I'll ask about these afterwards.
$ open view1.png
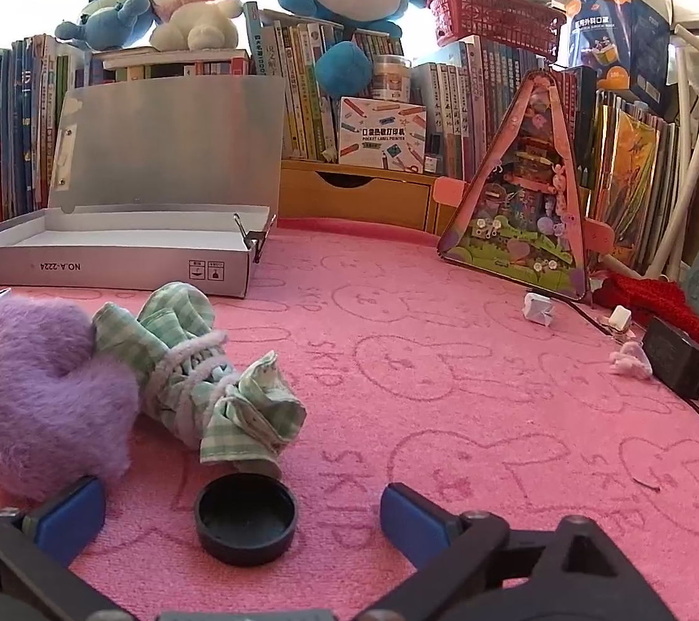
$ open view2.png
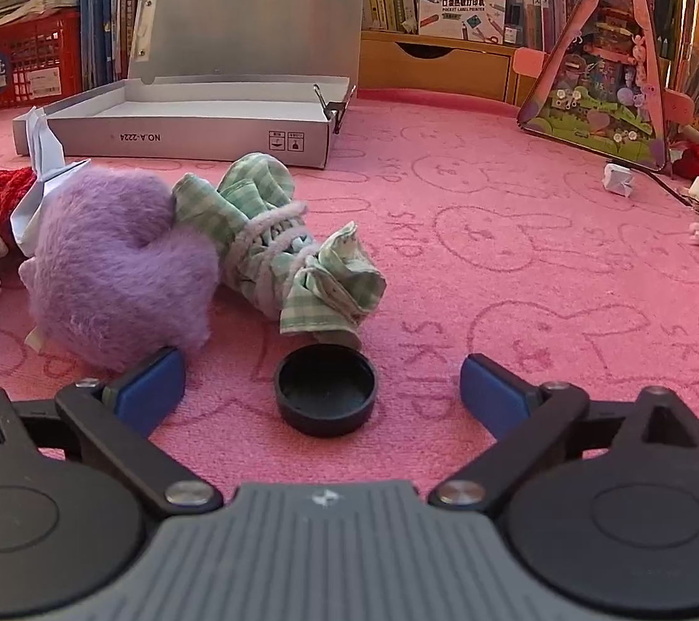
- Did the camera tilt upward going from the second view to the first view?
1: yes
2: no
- 1
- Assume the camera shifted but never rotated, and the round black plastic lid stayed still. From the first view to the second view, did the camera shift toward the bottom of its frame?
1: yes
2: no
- 1
